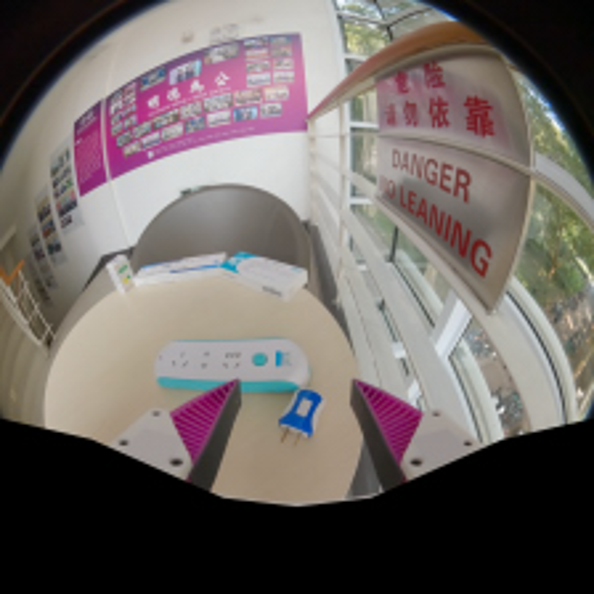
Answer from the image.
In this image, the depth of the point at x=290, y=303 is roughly 36cm.
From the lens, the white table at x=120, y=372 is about 26cm away.
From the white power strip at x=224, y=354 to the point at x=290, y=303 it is 14cm.
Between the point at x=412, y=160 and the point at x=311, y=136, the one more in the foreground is the point at x=412, y=160.
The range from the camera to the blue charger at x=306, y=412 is 21cm.
